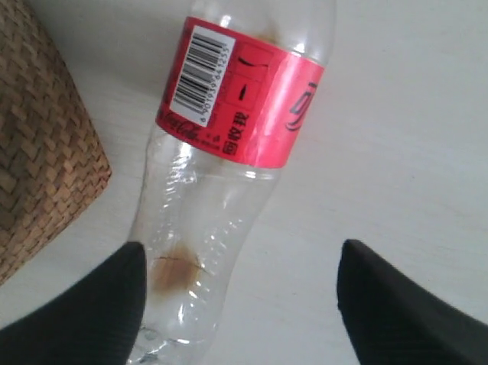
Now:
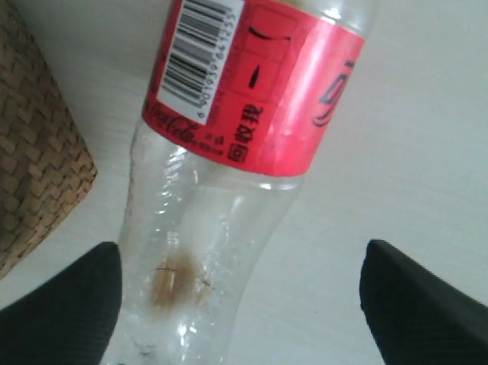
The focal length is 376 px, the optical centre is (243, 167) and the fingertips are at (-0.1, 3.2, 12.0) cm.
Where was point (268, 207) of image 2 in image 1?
[252, 194]
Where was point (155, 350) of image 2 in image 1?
[156, 329]
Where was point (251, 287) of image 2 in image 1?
[238, 269]
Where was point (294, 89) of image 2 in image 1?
[272, 102]
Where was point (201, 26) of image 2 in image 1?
[204, 56]
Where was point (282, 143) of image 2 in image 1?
[263, 142]
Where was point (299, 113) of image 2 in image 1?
[275, 119]
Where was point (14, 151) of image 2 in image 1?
[55, 149]
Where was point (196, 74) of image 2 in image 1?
[200, 90]
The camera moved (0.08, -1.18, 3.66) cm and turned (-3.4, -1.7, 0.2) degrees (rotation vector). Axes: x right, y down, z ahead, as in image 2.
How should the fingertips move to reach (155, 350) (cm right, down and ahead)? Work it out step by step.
Same point in image 1: (156, 329)
Lens distortion: small
Corrected for the turn = (156, 329) rotated by (3.4, 1.7, -0.2) degrees = (170, 303)
Parallax in y = 303 − 350 = -47 px
Pixels from centre = 303 − 167 = 136 px
Depth = (focal length × move down − pixels from centre × move ahead) / parallax = (376 × (-1.18) − 136 × 3.66) / (-47) = (-443.68 − 497.76) / (-47) = -941.44 / (-47) = 20.0 cm
Right of the camera ≈ -4.6 cm
Down from the camera ≈ 9.6 cm
Offset = (right, down, depth) − fingertips = (-4.6, 9.6, 20.0) − (-0.1, 3.2, 12.0) = (-4.5, 6.4, 8.0) cm
Is that point where the fingertips would close? no
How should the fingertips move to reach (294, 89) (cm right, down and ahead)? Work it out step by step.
Same point in image 1: (272, 102)
Lens distortion: small
Corrected for the turn = (272, 102) rotated by (3.4, 1.7, -0.2) degrees = (283, 78)
Parallax in x = 283 − 294 = -11 px
Pixels from centre = 283 − 243 = 40 px
Depth = (focal length × move right − pixels from centre × move ahead) / parallax = (376 × 0.08 − 40 × 3.66) / (-11) = (30.08 − 146.4) / (-11) = -116.32 / (-11) = 10.6 cm
Right of the camera = (x − centre x) × depth / focal length = (294 − 243) × 10.6 / 376 = 1.4 cm
Down from the camera = (y − centre y) × depth / focal length = (89 − 167) × 10.6 / 376 = -2.2 cm
Offset = (right, down, depth) − fingertips = (1.4, -2.2, 10.6) − (-0.1, 3.2, 12.0) = (1.5, -5.4, -1.4) cm
Is that point where the fingertips would close? no
